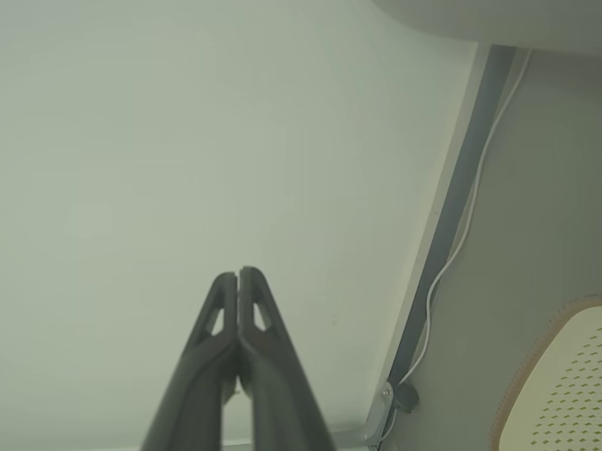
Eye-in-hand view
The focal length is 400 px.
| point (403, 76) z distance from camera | 70.0 cm. |
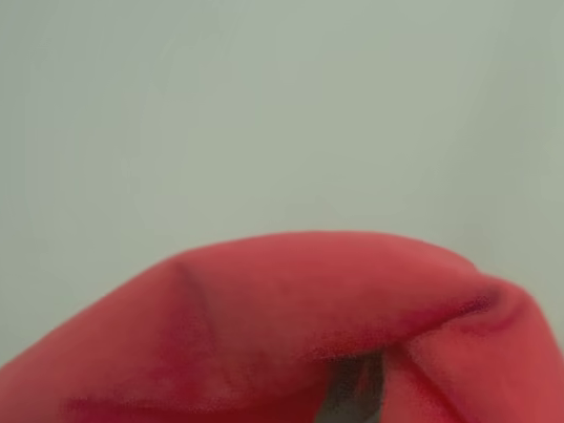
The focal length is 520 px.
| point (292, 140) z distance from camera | 57.6 cm. |
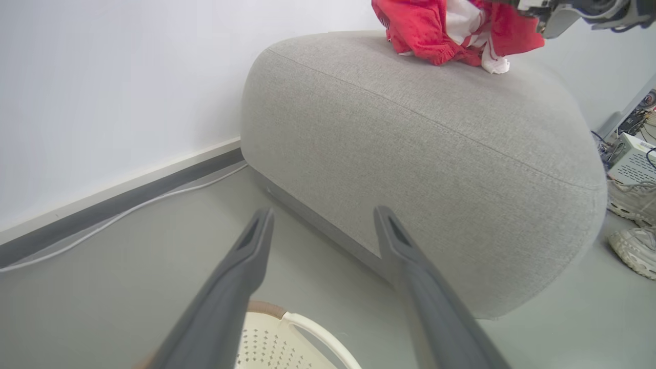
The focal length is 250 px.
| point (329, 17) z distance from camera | 70.5 cm. |
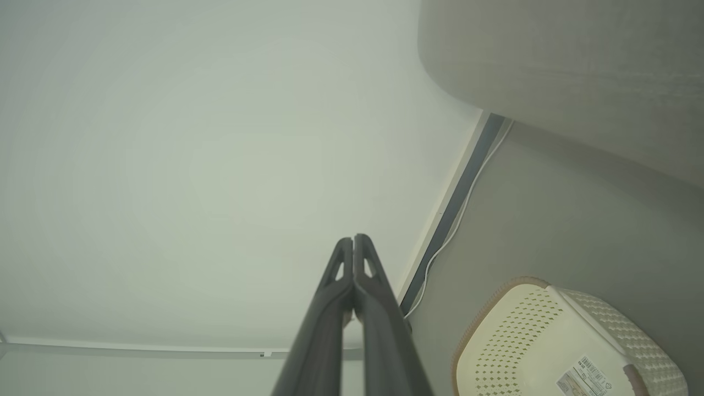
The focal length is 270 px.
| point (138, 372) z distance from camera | 84.3 cm. |
